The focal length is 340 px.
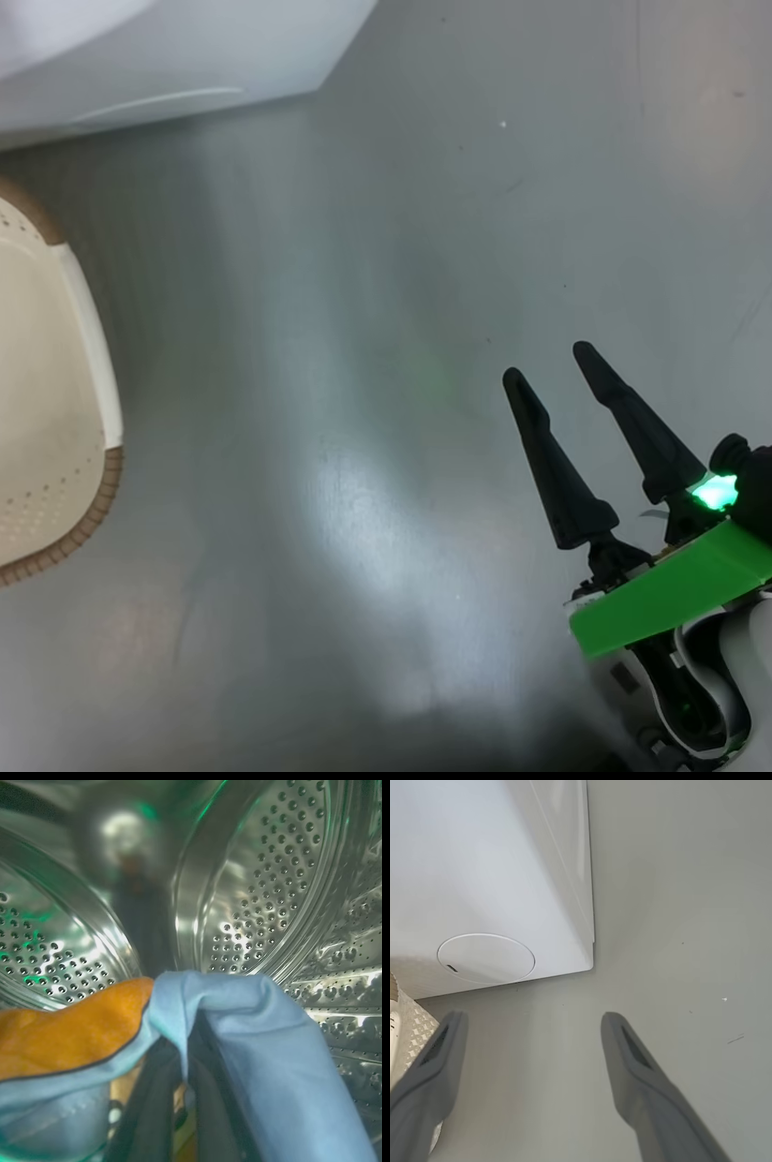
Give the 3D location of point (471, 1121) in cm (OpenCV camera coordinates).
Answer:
(-12.0, 16.8, 35.9)

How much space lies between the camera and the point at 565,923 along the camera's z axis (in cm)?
30.3

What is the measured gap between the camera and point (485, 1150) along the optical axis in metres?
0.342

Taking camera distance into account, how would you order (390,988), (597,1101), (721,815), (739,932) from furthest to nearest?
1. (721,815)
2. (739,932)
3. (597,1101)
4. (390,988)

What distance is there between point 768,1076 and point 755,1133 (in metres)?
0.048

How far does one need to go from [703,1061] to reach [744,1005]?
6.6cm

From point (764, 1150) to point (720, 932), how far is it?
0.206m

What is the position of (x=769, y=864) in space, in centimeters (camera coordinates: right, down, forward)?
(20.7, -11.8, 40.3)

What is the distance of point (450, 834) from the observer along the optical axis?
20.8 cm

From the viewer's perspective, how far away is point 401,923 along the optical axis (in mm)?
285

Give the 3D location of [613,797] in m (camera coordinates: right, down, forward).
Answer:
(0.051, -0.272, 0.532)

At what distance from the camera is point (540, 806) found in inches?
9.66

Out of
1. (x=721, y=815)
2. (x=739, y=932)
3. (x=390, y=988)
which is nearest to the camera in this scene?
(x=390, y=988)

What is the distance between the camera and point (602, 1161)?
31.0 cm

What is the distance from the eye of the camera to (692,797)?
1.589 ft

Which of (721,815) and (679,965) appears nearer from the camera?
(679,965)

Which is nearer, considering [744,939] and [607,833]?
[744,939]

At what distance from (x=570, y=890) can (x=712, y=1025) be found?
0.607ft

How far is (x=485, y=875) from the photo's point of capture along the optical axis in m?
0.242

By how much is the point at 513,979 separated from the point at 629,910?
166 mm

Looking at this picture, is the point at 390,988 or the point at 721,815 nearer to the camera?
the point at 390,988

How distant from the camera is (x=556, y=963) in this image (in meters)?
0.364

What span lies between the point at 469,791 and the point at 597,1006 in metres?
0.258
